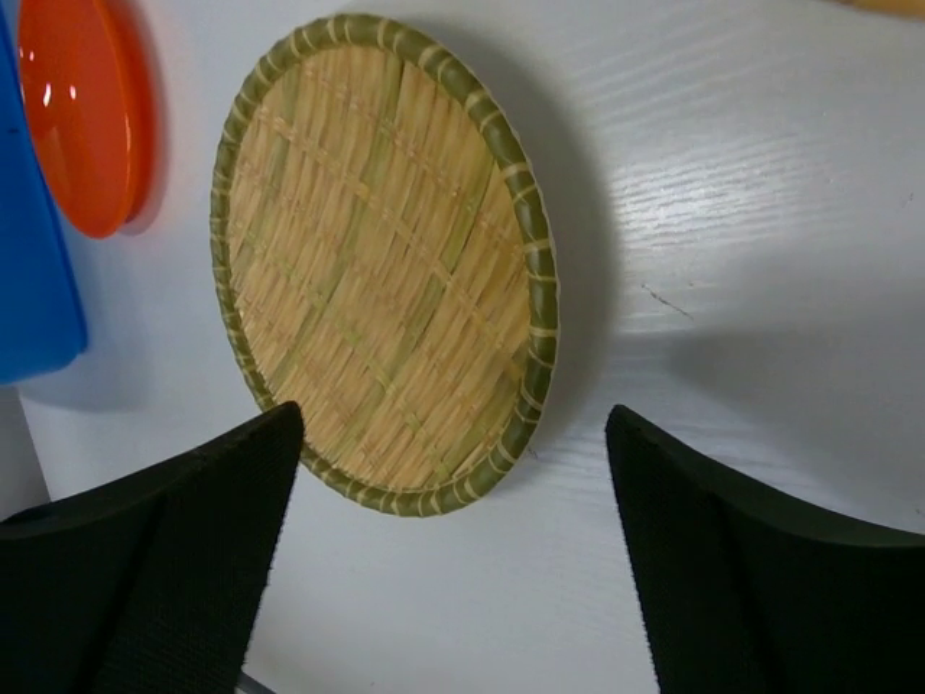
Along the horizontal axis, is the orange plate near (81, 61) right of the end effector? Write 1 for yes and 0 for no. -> 0
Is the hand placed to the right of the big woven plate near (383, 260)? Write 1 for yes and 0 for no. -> 1
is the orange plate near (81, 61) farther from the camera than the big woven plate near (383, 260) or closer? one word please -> Farther
